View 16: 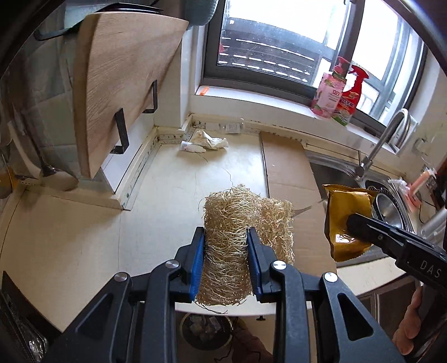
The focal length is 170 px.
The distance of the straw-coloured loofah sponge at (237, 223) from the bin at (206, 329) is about 91.6 centimetres.
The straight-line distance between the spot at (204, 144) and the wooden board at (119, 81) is 32.1 centimetres.
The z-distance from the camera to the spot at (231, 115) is 54.9 centimetres.
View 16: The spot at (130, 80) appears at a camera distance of 18.3 centimetres.
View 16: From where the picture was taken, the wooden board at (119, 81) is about 15.6 centimetres away.
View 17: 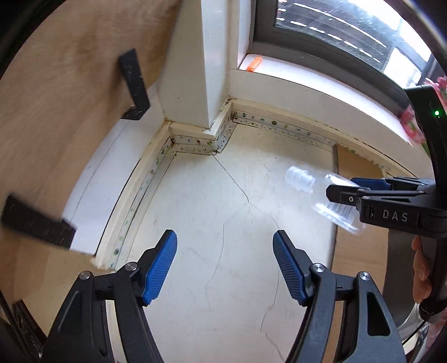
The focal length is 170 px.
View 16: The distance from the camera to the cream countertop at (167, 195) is 38.0 centimetres.
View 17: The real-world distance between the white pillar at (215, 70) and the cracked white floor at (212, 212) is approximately 21.7 centimetres.
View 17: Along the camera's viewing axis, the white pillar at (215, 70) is 21.3 centimetres out.
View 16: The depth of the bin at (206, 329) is 67.8 centimetres.
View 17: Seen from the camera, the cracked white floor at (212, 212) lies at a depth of 26.0 centimetres.
